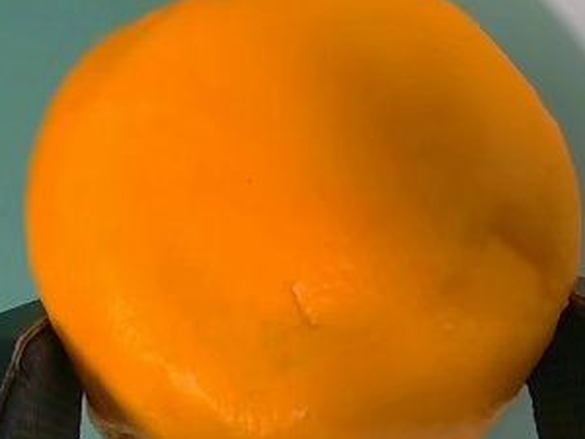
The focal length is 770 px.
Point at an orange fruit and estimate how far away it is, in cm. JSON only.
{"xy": [307, 235], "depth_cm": 7.4}
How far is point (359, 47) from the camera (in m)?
0.080
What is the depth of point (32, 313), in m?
0.088
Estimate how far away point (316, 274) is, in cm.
7.3
